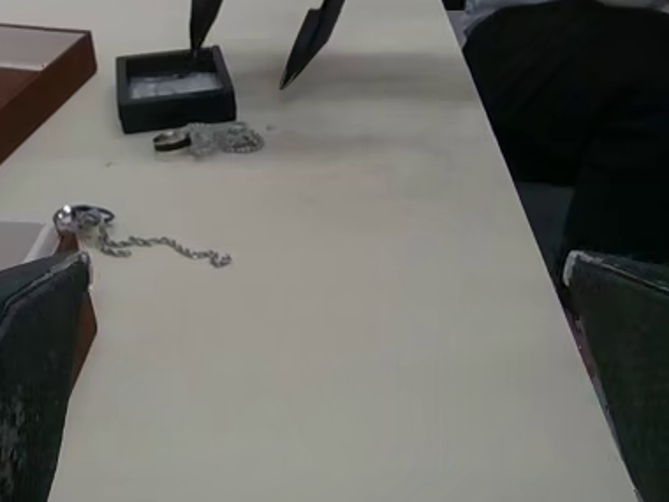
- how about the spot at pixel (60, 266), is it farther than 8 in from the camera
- no
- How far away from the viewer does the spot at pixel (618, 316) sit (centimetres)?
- approximately 9.3 cm
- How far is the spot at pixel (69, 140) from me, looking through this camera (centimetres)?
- approximately 40.0 cm
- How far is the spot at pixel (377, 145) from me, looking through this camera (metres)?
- approximately 0.400 m
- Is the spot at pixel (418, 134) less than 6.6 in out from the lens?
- no
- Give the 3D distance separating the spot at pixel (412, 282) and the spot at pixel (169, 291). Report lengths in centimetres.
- approximately 10.8 cm
